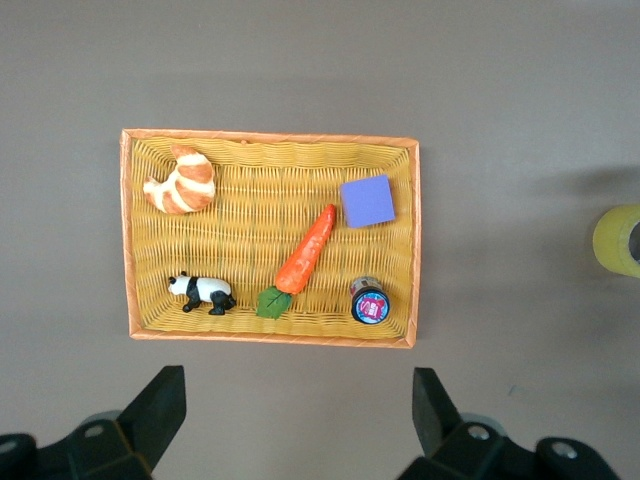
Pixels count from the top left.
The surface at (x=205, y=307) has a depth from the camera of 58 centimetres.
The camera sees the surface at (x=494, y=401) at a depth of 61 centimetres.
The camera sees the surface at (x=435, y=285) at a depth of 59 centimetres.
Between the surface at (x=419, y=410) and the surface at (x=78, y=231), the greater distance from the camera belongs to the surface at (x=78, y=231).
